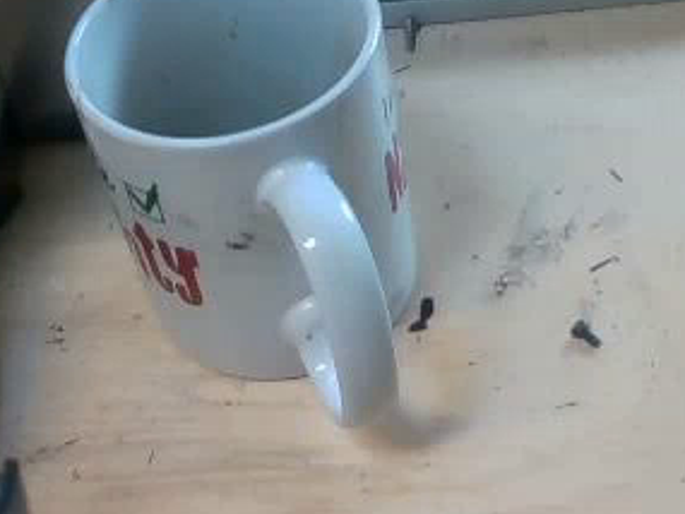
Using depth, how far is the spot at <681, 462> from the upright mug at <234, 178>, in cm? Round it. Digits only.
14
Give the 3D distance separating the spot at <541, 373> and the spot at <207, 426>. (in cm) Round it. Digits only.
10
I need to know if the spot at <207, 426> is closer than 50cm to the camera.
yes
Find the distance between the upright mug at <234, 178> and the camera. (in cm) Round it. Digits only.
36
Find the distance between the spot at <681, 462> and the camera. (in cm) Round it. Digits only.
39
